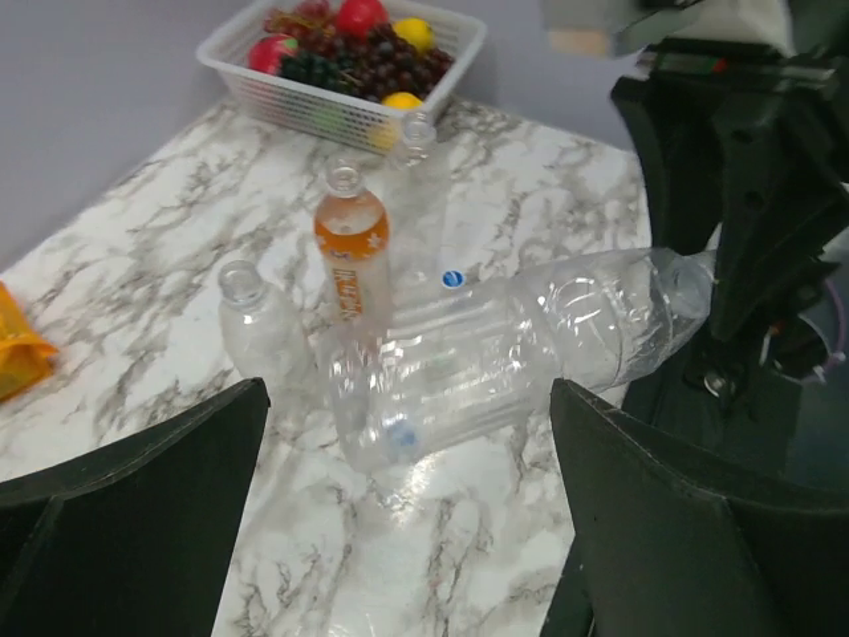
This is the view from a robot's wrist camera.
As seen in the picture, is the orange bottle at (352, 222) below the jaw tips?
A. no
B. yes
A. no

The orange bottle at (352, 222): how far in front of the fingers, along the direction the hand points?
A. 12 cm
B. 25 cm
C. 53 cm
B. 25 cm

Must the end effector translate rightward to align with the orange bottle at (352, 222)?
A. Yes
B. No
B. No

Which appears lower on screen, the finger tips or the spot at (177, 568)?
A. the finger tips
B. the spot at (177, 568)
B. the spot at (177, 568)

